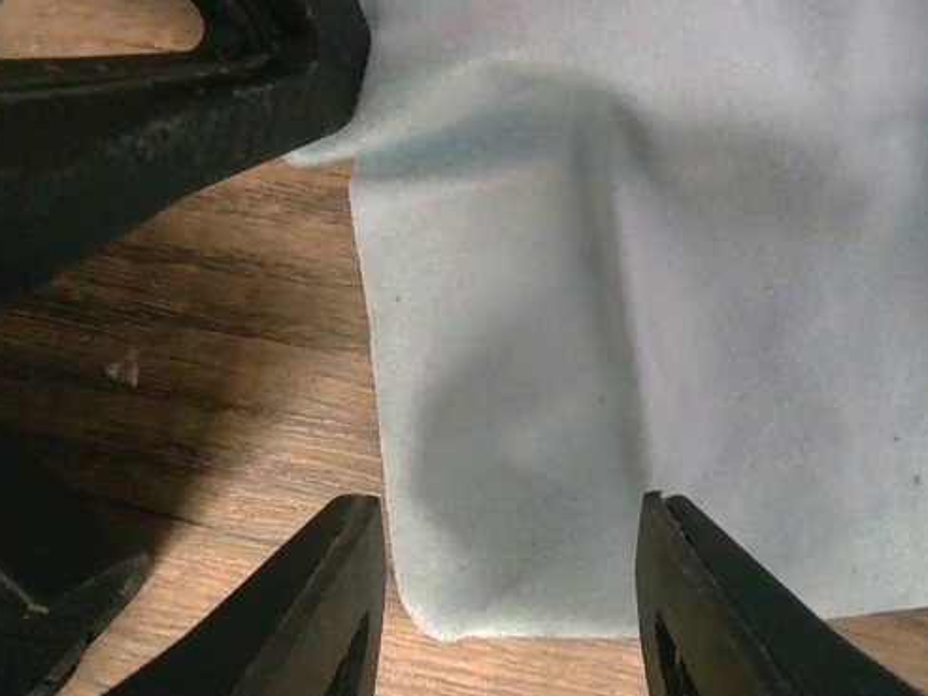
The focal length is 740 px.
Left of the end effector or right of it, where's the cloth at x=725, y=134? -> right
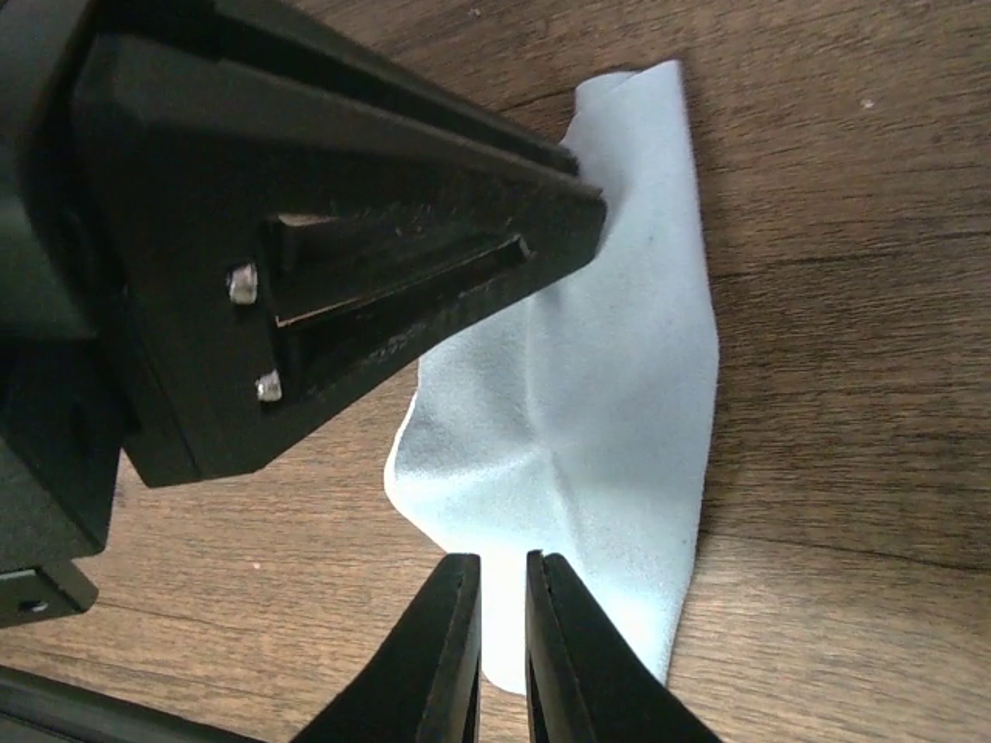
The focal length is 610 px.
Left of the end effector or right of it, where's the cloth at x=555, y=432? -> right
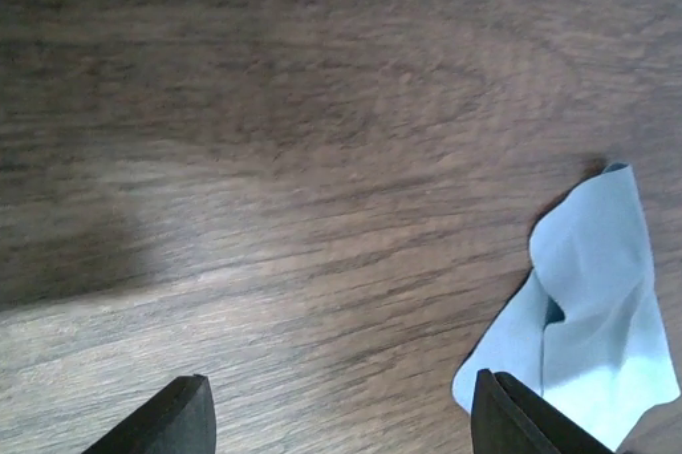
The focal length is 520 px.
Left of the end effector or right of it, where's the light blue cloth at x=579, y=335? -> right
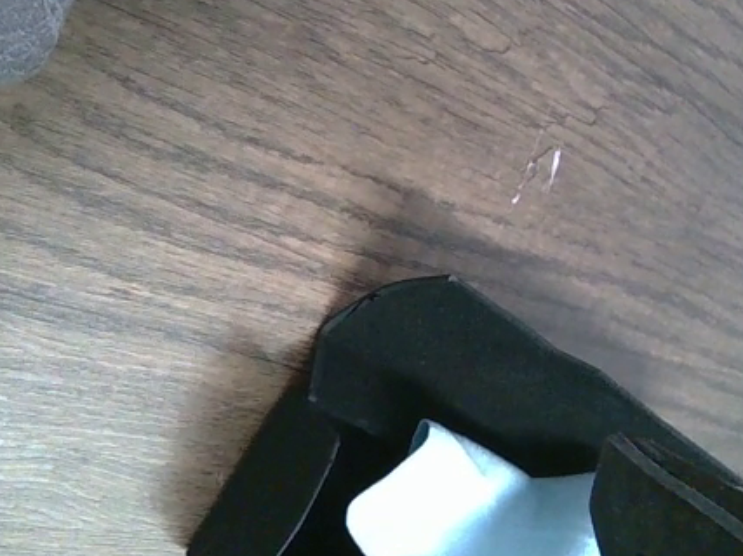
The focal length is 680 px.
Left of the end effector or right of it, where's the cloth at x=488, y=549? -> right
